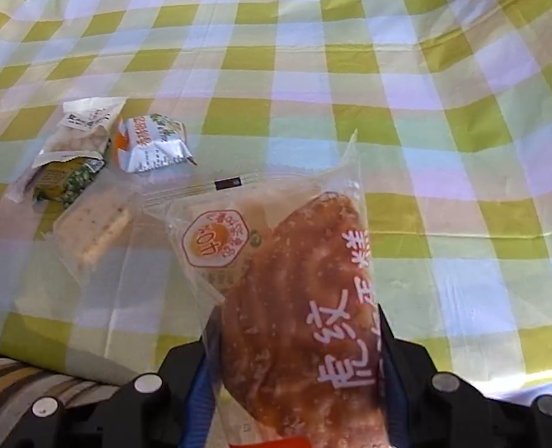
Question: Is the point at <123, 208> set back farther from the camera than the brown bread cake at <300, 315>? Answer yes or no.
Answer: Yes

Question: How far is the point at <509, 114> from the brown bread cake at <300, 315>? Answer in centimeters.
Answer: 30.8 centimeters

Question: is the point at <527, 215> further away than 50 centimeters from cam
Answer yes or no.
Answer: No

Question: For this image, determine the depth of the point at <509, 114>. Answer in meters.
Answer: 0.277 meters

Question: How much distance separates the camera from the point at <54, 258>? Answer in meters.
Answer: 0.217 meters

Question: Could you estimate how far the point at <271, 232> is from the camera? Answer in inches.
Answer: 4.3 inches

